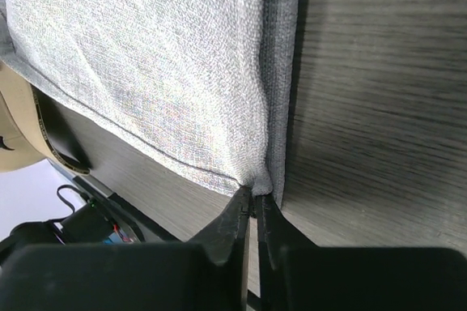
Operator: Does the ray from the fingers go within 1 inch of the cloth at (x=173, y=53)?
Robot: No
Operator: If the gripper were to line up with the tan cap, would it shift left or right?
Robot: left
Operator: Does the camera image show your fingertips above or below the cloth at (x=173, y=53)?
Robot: Below
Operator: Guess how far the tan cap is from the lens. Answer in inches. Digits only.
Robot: 15.4
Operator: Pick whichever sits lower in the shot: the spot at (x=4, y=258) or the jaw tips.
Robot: The spot at (x=4, y=258)
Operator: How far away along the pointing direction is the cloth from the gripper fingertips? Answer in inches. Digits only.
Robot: 1.0
